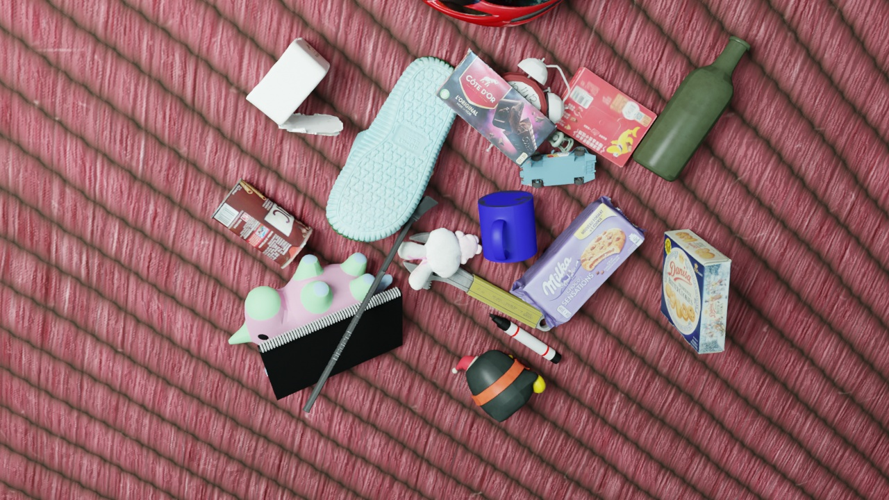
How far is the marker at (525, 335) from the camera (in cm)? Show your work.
Opposite edges: (489, 315), (560, 361)
Physical span parallel to the image plane ≈ 13.6 cm
Span in the image = √((560 - 489)² + (361 - 315)²) = 85 px
Focal length ≈ 640 px
Distance = focal length · physical span / span in the image = 640 · 13.6 / 85 = 102.4 cm
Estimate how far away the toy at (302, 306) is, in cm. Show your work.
Opposite edges: (228, 342), (373, 275)
Physical span parallel to the image plane ≈ 23.3 cm
Span in the image = √((373 - 228)² + (342 - 275)²) = 160 px
Distance = focal length · physical span / span in the image = 640 · 23.3 / 160 = 93.2 cm
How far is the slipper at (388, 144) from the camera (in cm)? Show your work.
Opposite edges: (440, 58), (354, 240)
Physical span parallel to the image plane ≈ 27.5 cm
Span in the image = √((440 - 354)² + (240 - 58)²) = 201 px
Distance = focal length · physical span / span in the image = 640 · 27.5 / 201 = 87.6 cm
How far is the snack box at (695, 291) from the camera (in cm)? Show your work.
Opposite edges: (699, 236), (693, 347)
Physical span parallel to the image plane ≈ 16.7 cm
Span in the image = √((699 - 693)² + (347 - 236)²) = 111 px
Distance = focal length · physical span / span in the image = 640 · 16.7 / 111 = 96.3 cm
